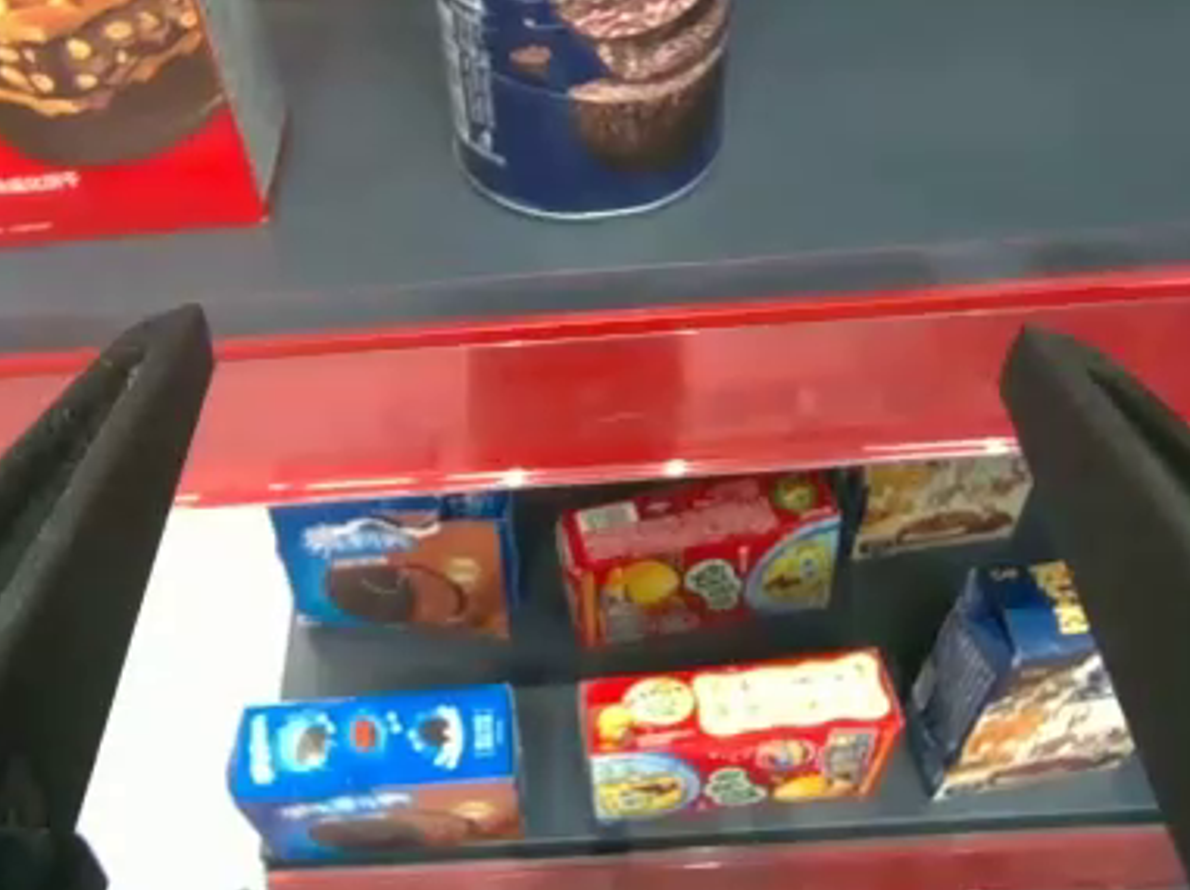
A ruler laid along the red wafer box located at (716, 738) would read about 144 millimeters.
The distance between the lens and the red wafer box located at (716, 738) is 468 millimeters.
